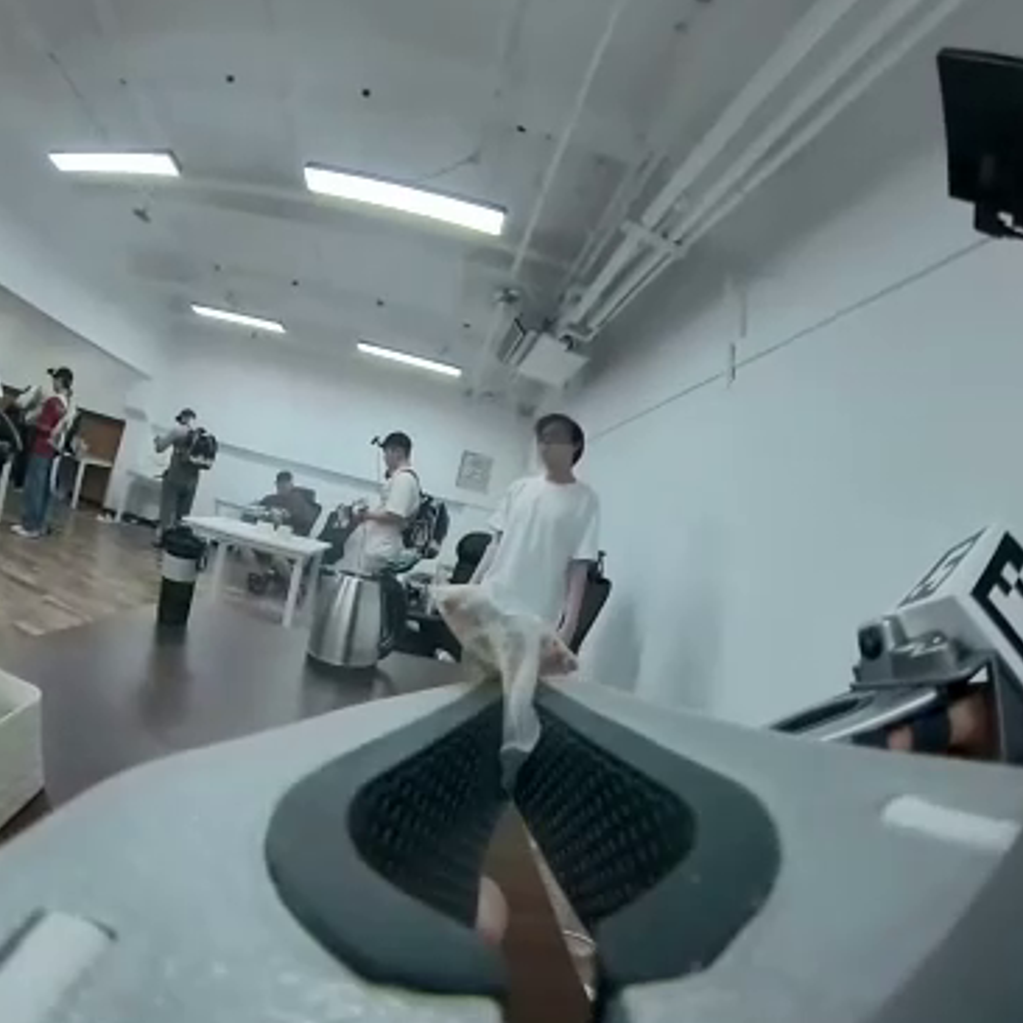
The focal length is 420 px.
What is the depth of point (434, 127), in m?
2.379
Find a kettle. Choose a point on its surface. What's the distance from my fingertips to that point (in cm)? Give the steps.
Where the fingertips would meet: pixel (545, 668), depth: about 11.0 cm
Kettle: pixel (350, 638), depth: about 80.8 cm
Forward = object depth - fingertip depth = 80.8 - 11.0 = 69.8 cm
Right of the fingertips: about -34.9 cm
Down from the fingertips: about 28.7 cm
Total distance = sqrt(forward^2 + right^2 + down^2) = sqrt(69.8^2 + (-34.9)^2 + 28.7^2) = 83.1 cm
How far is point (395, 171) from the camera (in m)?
2.802
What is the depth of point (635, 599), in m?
2.357
